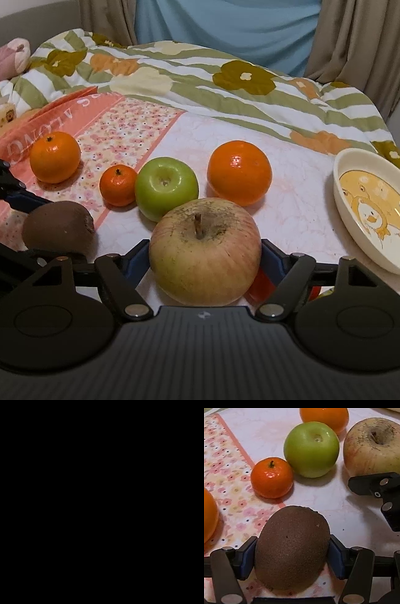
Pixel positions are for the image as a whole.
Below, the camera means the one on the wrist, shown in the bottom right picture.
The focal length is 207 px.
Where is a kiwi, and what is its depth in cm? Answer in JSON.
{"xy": [291, 550], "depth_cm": 12.3}
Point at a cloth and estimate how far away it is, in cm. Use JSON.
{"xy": [365, 523], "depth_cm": 18.0}
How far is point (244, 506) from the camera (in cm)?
19.1
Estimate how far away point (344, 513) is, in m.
0.187
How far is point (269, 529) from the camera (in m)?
0.135
